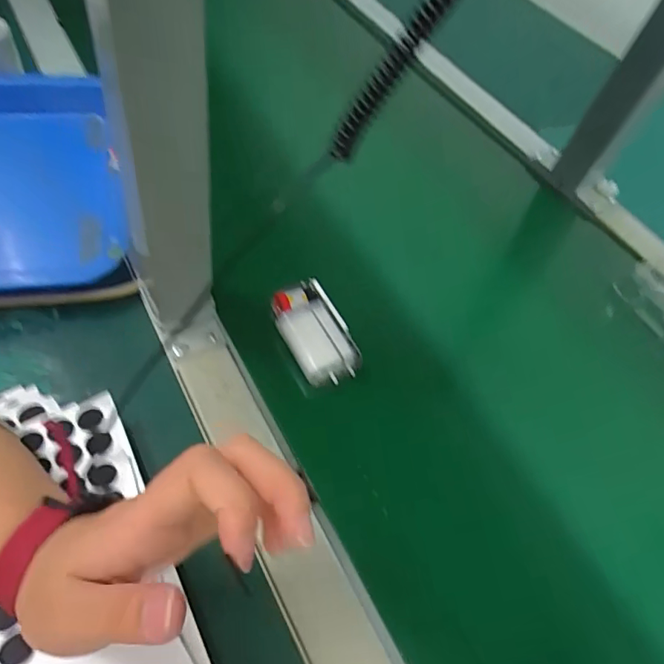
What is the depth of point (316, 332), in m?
0.364
